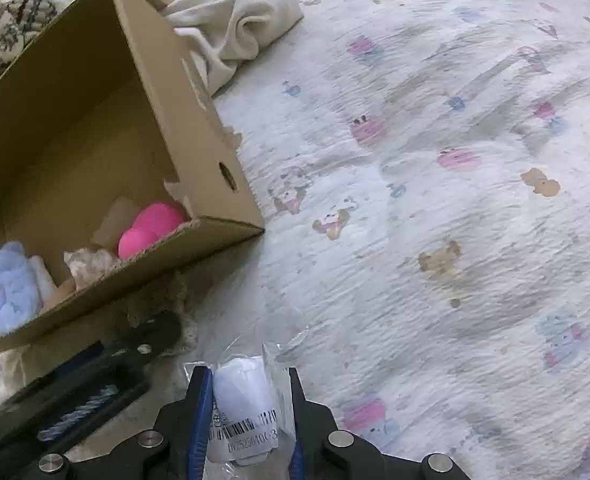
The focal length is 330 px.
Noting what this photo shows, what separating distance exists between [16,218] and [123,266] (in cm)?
26.6

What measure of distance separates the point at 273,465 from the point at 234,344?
0.253ft

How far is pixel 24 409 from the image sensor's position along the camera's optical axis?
0.075 meters

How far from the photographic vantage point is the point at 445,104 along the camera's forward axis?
0.187 m

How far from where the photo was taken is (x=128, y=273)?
0.136 m

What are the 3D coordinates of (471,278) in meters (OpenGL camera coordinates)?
(0.083, -0.015, -0.137)

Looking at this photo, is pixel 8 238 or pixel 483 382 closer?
pixel 483 382

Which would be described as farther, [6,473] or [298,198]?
[298,198]

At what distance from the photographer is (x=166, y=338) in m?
0.157

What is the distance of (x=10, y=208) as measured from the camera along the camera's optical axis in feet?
0.858

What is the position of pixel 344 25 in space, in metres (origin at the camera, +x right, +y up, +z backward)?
(0.047, 0.180, -0.230)

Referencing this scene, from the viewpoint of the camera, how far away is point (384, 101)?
0.206 meters

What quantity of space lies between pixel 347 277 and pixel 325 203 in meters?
0.056

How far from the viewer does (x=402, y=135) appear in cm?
19.7

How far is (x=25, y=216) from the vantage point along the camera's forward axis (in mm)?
255

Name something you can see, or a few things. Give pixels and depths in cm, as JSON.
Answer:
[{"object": "bed", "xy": [488, 150], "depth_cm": 16.8}, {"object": "plastic-wrapped white packet", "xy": [243, 405], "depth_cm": 10.2}]

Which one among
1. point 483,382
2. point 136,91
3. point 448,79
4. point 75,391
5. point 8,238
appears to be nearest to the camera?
point 75,391

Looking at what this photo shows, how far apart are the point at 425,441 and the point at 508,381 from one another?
4.8 cm
